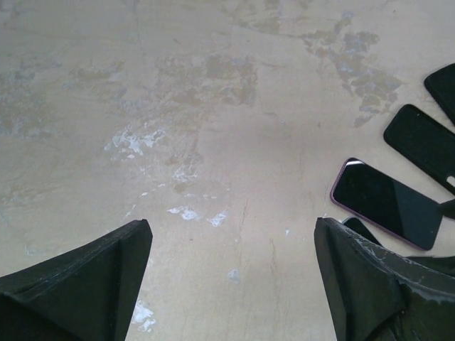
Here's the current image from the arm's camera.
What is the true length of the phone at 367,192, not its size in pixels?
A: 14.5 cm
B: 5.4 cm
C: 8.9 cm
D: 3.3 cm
A
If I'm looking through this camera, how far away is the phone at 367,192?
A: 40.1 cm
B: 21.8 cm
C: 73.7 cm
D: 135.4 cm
A
